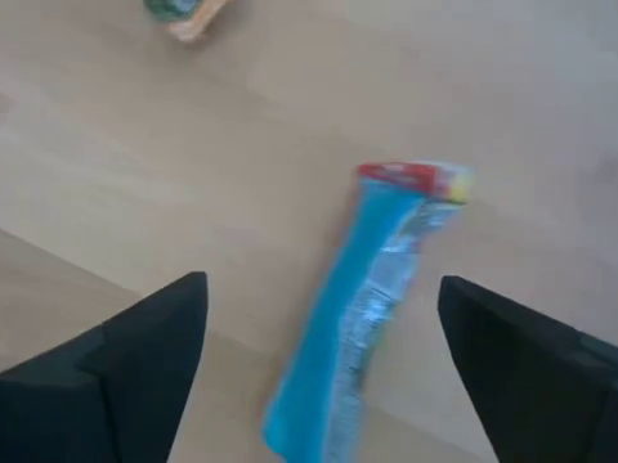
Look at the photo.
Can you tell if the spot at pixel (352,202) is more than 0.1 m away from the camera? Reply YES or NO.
YES
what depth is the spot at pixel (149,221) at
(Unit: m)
about 0.158 m
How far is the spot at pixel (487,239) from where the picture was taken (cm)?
about 17.3 cm
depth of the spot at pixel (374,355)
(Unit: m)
about 0.161 m
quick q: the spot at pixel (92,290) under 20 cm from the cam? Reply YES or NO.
YES
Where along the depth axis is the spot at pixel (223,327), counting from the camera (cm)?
about 15.5 cm
